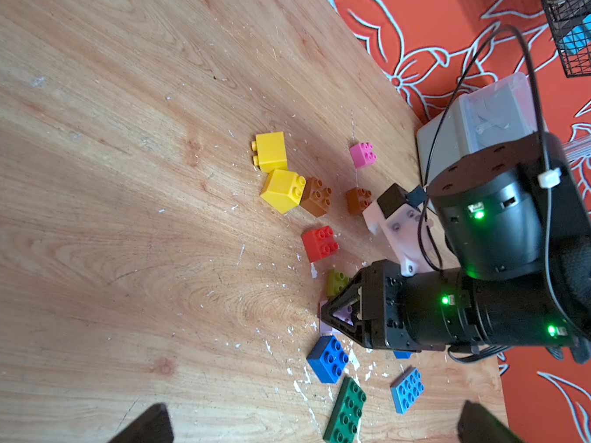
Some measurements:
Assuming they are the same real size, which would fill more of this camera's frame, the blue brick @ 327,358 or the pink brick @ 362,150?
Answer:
The blue brick.
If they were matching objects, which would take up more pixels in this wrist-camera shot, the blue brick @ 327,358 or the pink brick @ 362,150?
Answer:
The blue brick.
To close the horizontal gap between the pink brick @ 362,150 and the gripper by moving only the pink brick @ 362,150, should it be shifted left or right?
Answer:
Left.
